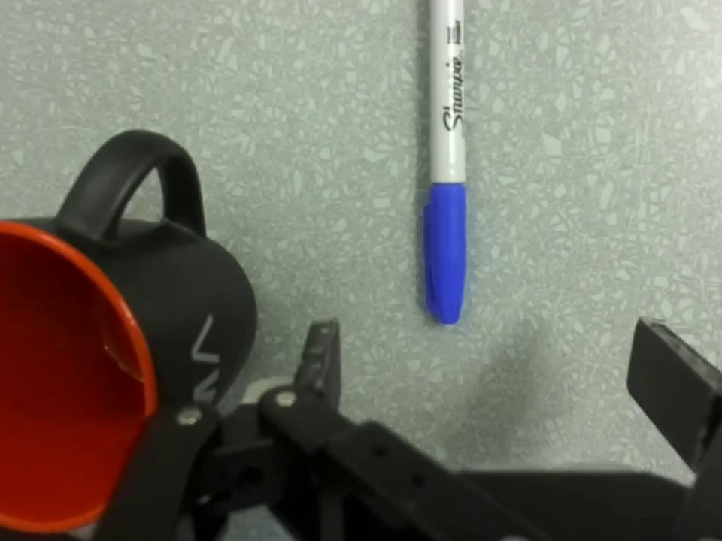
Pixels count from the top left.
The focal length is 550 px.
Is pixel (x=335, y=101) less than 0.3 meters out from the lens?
Yes
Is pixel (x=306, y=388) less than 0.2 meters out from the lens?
Yes
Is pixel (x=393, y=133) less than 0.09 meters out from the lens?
No
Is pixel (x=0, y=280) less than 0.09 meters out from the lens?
No
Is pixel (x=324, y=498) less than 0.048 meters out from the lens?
No
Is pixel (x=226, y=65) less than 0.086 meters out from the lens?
No
